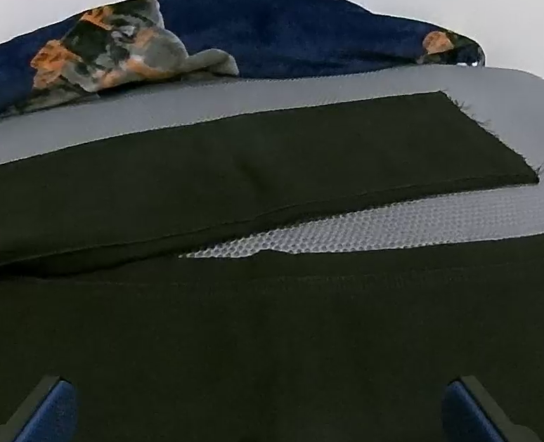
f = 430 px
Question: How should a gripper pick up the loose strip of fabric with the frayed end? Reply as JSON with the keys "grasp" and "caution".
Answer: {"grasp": "pinch the cloth gently away from the frayed end", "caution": "avoid pulling on loose threads or catching the cloth beneath"}

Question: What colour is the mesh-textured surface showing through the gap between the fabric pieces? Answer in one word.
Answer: Grey

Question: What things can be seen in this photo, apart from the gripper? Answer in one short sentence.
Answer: There are dark pieces of fabric, a grey mesh-textured surface and a soft floral cloth.

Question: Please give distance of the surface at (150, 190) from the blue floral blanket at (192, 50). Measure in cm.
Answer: 25.0

